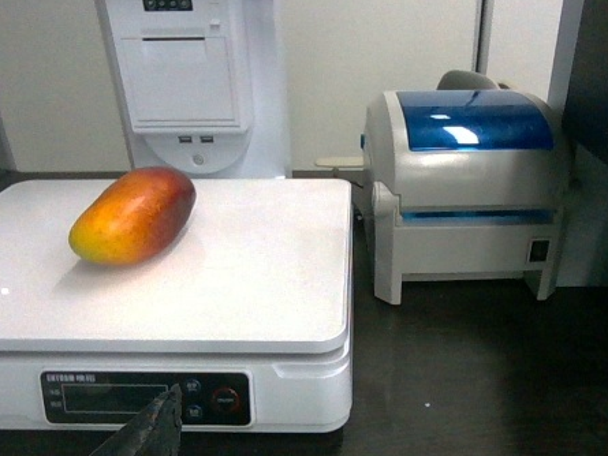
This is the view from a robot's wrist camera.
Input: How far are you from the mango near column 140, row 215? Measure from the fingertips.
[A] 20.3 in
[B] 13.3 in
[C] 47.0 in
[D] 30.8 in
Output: B
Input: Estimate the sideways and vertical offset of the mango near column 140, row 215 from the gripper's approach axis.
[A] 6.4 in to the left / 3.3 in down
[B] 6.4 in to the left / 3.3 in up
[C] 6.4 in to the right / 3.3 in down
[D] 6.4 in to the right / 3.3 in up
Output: A
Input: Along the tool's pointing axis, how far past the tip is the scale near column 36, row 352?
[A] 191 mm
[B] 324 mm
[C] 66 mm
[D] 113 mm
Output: A
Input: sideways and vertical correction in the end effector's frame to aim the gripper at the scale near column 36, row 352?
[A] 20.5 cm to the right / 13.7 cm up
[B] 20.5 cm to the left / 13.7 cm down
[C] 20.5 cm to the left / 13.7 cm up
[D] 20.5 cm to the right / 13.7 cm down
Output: B
